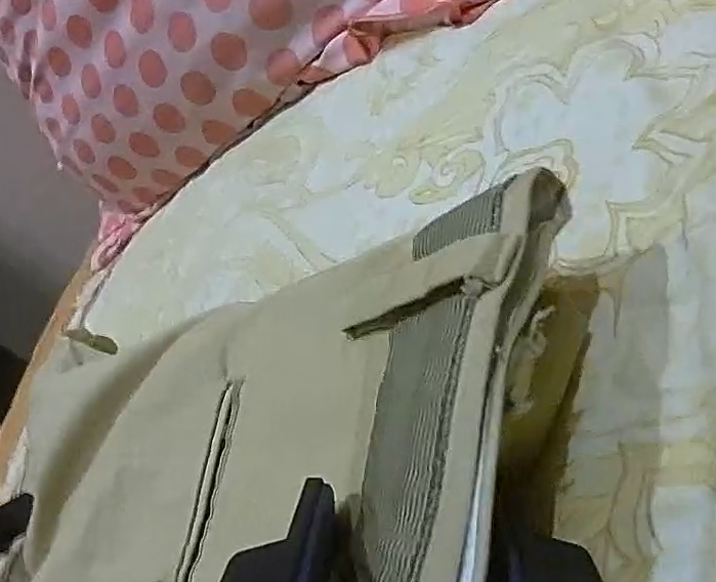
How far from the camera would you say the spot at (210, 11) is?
About 38.0 centimetres.
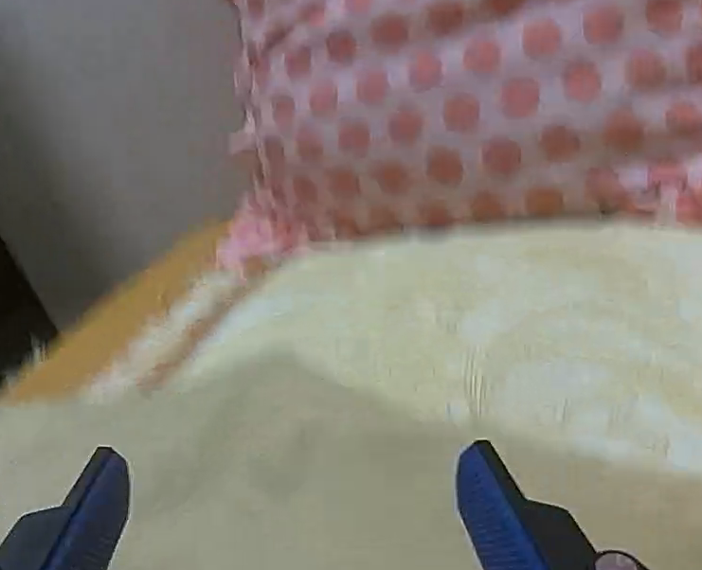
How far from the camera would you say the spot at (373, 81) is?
About 43.1 centimetres.
